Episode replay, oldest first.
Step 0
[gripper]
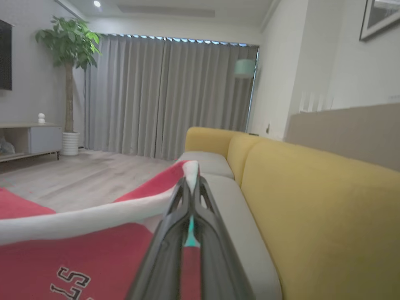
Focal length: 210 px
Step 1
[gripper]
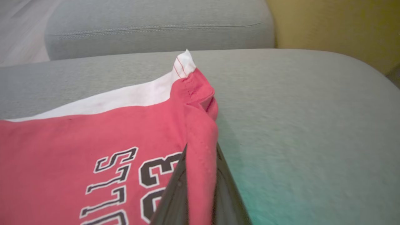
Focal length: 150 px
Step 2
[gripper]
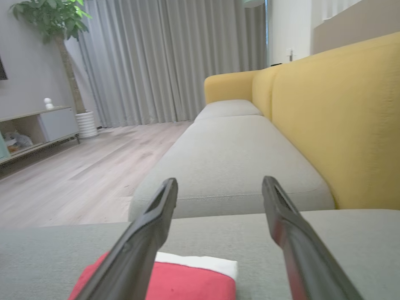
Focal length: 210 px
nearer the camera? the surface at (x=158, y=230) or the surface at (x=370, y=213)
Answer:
Looks like the surface at (x=158, y=230).
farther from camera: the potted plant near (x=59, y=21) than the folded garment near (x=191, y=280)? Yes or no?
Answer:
yes
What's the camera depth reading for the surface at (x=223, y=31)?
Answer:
Its depth is about 3.25 m.
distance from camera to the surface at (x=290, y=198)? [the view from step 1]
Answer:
0.11 m or so.
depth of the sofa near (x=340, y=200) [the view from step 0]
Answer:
Its depth is about 0.48 m.
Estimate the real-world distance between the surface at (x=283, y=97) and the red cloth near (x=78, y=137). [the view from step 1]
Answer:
approx 0.20 m
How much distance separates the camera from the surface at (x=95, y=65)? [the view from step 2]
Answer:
Close to 3.66 m.
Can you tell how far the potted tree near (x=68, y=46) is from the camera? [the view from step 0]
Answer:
Approximately 2.74 m.
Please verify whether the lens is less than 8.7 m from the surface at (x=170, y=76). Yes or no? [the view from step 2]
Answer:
yes
